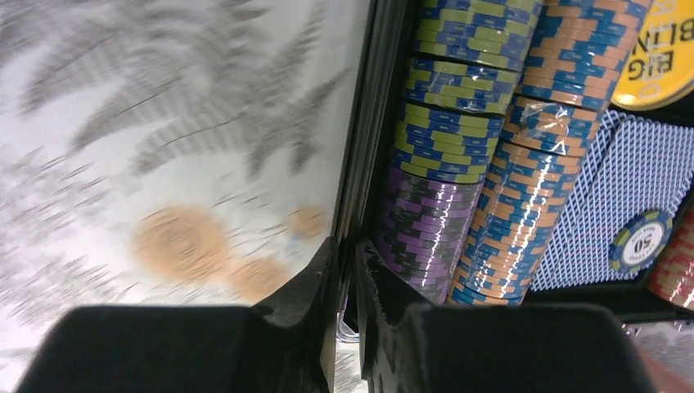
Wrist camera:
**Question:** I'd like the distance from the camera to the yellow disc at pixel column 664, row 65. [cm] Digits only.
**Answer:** 15.4

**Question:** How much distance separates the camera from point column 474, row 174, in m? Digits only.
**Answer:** 0.133

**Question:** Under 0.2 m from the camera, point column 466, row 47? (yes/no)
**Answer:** Yes

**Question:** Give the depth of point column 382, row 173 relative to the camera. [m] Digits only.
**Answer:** 0.141

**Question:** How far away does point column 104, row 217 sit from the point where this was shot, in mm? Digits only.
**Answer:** 145

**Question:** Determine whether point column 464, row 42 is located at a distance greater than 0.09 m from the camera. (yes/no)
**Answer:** Yes

